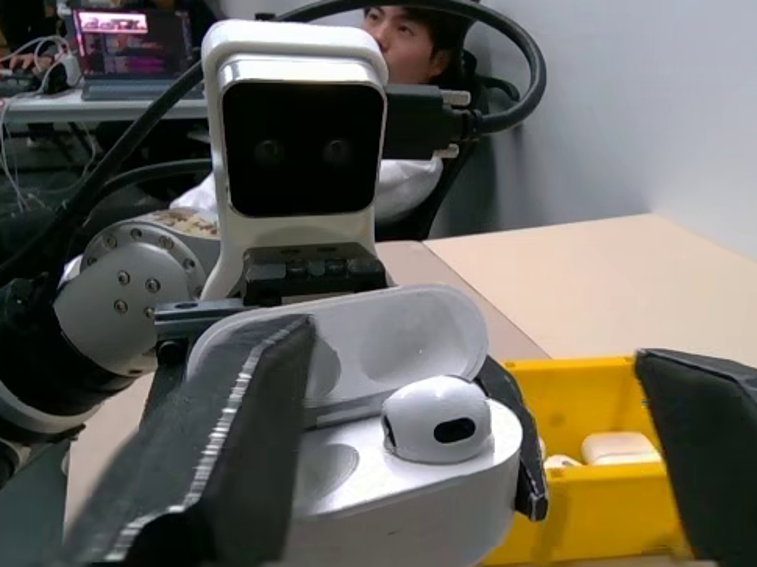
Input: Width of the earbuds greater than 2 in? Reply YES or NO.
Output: NO
